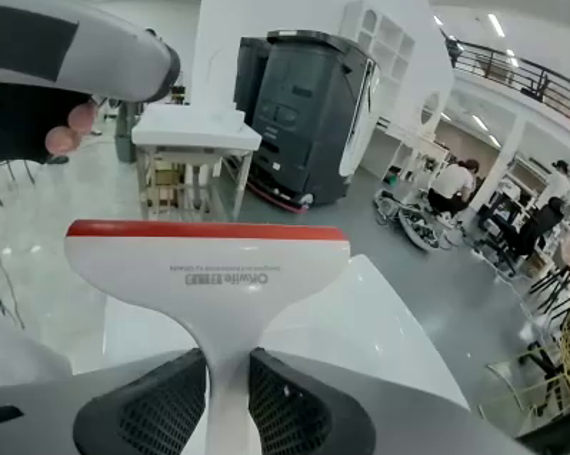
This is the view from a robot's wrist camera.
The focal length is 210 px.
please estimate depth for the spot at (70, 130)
approx. 68mm
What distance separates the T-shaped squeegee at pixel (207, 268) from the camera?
approx. 90mm
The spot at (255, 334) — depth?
approx. 98mm
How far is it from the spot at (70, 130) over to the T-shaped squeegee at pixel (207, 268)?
approx. 99mm
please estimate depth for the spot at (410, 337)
approx. 268mm
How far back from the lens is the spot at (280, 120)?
approx. 1210mm
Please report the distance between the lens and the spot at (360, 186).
approx. 2287mm
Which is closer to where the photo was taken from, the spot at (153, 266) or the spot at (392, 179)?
the spot at (153, 266)
